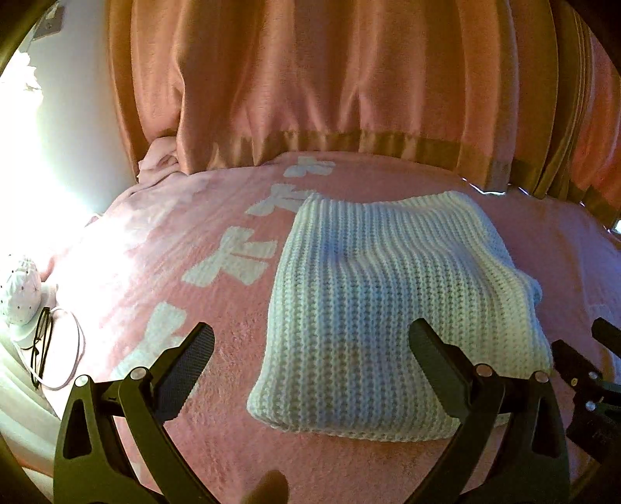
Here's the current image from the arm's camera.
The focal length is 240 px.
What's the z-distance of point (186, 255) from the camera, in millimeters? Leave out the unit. 292
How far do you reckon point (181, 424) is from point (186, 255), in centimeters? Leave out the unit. 21.6
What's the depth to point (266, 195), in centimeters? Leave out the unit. 40.3
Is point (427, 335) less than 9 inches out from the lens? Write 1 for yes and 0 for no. 1
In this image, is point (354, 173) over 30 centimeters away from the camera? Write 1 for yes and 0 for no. 1
